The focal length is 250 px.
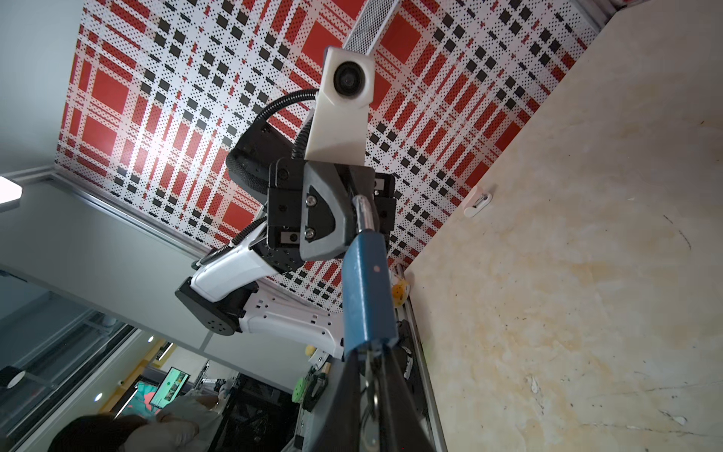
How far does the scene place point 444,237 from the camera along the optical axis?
2.119 feet

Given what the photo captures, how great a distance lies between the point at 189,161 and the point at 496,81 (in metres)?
0.805

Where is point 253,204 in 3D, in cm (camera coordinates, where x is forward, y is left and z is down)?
(72.1, 32.0, -4.4)

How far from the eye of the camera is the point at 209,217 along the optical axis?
732 mm

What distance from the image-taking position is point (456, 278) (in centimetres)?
52.7

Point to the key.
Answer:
[370,367]

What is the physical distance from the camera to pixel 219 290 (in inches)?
16.07

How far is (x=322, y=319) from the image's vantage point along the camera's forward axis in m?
0.467

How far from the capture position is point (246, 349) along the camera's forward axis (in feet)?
3.083

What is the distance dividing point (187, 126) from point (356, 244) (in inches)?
29.14

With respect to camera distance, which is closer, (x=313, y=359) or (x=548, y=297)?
(x=548, y=297)

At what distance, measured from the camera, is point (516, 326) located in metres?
0.364

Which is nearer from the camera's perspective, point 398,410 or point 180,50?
point 398,410

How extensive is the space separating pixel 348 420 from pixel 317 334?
1.399ft

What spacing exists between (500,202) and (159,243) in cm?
93.0

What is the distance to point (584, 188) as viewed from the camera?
0.379m

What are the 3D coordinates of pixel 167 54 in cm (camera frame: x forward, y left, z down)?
(58.4, 46.0, -36.0)
